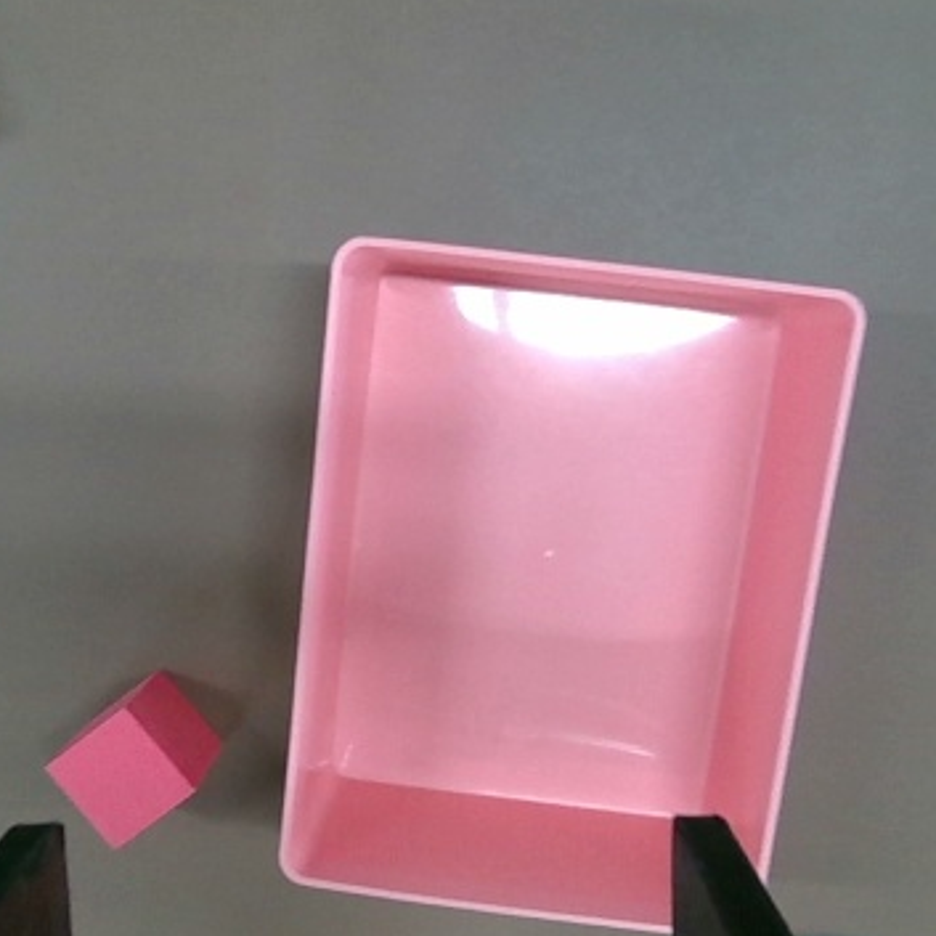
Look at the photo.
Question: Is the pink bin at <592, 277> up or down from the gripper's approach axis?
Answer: up

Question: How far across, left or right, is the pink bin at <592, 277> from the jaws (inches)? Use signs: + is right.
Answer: +3

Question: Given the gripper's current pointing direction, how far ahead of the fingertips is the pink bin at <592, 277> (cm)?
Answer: 35

